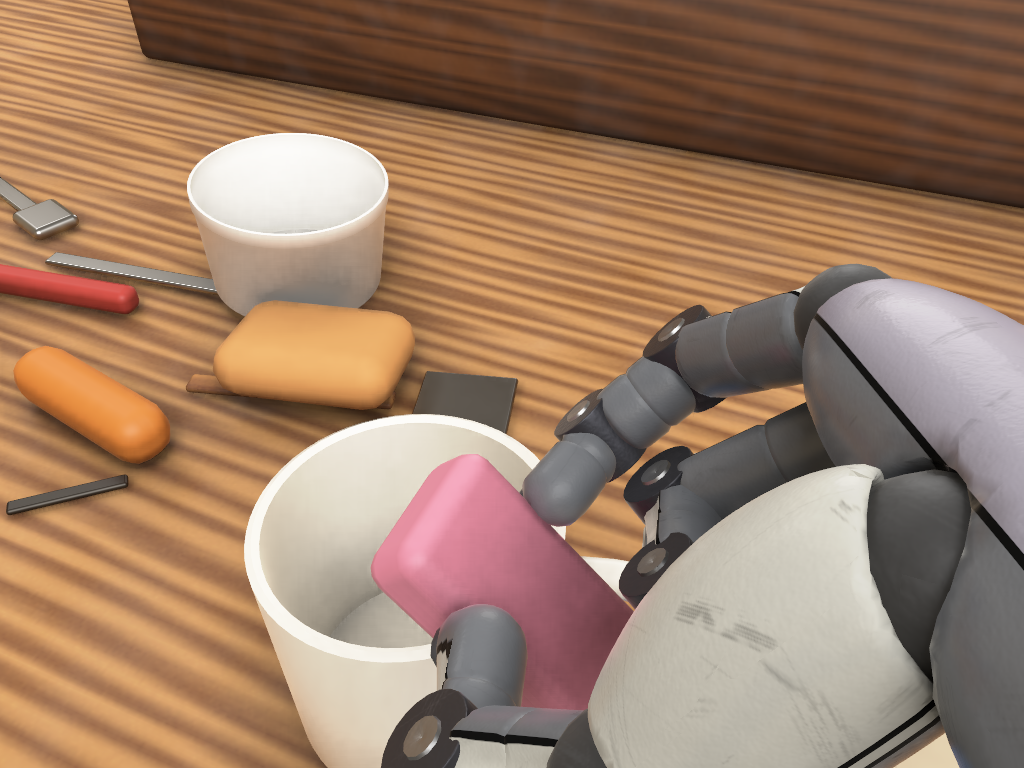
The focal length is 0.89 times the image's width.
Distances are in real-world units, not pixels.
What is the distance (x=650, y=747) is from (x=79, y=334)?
1.490ft

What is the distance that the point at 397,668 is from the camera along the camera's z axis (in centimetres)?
22.7

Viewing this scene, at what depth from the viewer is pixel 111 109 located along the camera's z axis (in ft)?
2.22

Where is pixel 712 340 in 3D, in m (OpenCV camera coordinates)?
(0.031, -0.007, 0.139)

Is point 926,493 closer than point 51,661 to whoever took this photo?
Yes

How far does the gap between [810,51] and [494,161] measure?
0.20 meters

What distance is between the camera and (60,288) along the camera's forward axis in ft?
1.57

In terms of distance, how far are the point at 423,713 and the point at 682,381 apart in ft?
0.22

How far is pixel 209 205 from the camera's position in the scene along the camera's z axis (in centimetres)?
47.7

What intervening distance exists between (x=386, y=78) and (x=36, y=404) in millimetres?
362

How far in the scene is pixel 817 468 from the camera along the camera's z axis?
0.13m

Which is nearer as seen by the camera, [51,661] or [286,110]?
[51,661]

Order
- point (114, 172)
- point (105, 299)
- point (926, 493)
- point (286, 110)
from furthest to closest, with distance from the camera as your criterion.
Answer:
point (286, 110) > point (114, 172) > point (105, 299) > point (926, 493)

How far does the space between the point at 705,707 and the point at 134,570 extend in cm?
32.2

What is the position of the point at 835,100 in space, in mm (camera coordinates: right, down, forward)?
(194, -170, 549)

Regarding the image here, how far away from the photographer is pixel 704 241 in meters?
0.53

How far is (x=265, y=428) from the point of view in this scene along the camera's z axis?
1.355ft

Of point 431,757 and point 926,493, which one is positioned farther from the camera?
point 431,757

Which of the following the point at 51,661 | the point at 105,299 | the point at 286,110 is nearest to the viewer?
the point at 51,661

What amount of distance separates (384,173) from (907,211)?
31.2 centimetres

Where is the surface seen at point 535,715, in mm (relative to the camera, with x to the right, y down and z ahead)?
(3, 38, 104)

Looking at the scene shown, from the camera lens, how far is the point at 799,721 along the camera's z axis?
0.08 m

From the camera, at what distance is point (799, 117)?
56.3cm
